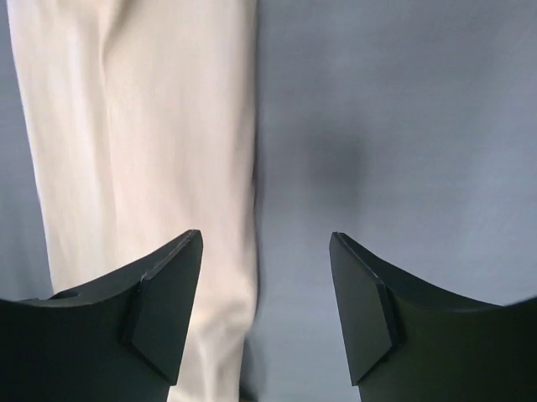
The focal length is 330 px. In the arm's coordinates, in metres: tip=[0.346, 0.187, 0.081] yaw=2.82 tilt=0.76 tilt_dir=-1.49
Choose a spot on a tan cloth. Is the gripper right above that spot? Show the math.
Tan cloth: at (137, 87)
Going straight down, the gripper lands at: (301, 210)
Offset right in the picture ≈ -0.120 m
Offset up in the picture ≈ 0.080 m
Picture right, in the arm's axes = (cos(yaw), sin(yaw)) = (cos(2.82), sin(2.82)) = (-0.949, 0.316)
Picture up, in the arm's axes = (-sin(yaw), cos(yaw)) = (-0.316, -0.949)
Move = offset right · picture right + offset up · picture up = -0.120 · (-0.949, 0.316) + 0.080 · (-0.316, -0.949) = (0.089, -0.114) m
New position = tip + move = (0.346, 0.187) + (0.089, -0.114) = (0.435, 0.073) m
Length of the move = √(0.089² + (-0.114)²) = 0.145 m
Lined up (within 0.02 m)? 0.145 ≥ 0.02, so no
